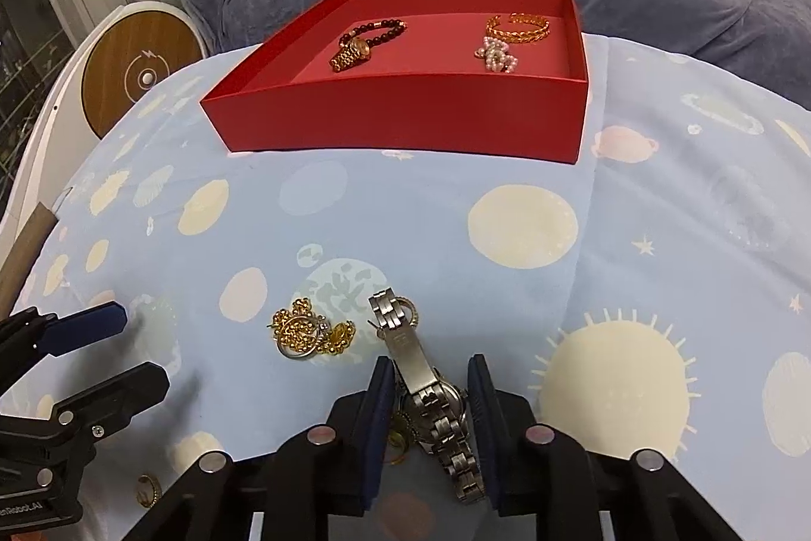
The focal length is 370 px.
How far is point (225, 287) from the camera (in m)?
0.17
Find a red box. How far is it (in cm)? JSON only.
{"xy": [423, 91], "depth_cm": 16.1}
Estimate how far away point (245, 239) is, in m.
0.18
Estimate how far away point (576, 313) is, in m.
0.14
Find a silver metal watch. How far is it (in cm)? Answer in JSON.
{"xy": [433, 403], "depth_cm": 11.2}
